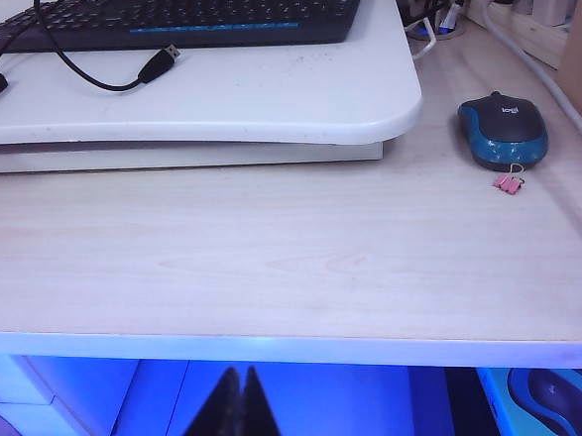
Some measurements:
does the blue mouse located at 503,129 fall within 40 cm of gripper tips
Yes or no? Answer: Yes.
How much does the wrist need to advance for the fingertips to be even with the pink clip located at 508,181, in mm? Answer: 230
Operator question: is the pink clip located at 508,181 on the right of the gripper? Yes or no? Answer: Yes.
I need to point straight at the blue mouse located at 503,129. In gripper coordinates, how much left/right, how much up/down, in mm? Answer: 166 right, 53 down
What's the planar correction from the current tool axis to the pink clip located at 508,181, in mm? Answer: 167 right, 82 down
